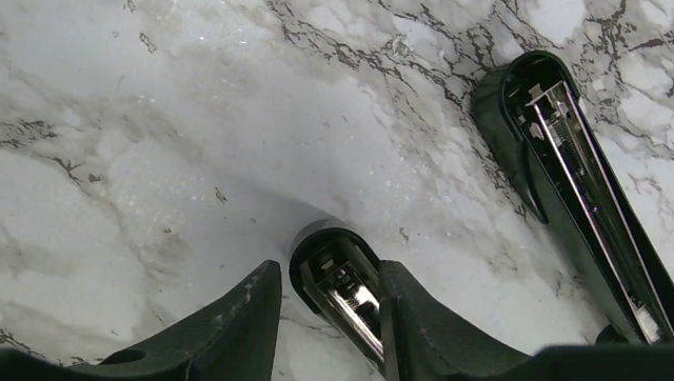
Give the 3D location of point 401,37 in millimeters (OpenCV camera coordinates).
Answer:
(23, -53, 161)

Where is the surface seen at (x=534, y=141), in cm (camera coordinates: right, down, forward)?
(6.5, -1.6, 14.8)

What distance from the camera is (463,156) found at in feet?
0.569

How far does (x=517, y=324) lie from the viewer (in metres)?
0.194

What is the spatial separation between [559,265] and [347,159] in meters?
0.105

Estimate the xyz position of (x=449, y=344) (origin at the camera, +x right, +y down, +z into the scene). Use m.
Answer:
(0.020, 0.027, 0.078)

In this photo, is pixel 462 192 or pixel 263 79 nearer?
pixel 263 79

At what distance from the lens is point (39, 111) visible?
0.147 meters

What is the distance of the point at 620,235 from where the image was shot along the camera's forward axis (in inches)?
6.36

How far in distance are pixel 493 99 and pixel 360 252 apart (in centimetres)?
6.7

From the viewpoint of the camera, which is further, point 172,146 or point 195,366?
point 172,146

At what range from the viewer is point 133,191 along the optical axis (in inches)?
6.17

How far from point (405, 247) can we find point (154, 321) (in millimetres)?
98

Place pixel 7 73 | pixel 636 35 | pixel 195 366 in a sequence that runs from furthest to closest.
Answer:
pixel 636 35
pixel 7 73
pixel 195 366

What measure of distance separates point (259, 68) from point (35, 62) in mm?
68

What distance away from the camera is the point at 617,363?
0.033 meters

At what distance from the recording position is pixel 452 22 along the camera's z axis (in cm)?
16.2

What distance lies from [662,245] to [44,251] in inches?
9.83

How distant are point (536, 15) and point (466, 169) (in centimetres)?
6.2

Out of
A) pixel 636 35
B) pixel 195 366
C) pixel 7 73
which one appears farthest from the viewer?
pixel 636 35

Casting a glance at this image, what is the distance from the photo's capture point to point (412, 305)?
10.0 centimetres

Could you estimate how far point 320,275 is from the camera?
152 millimetres
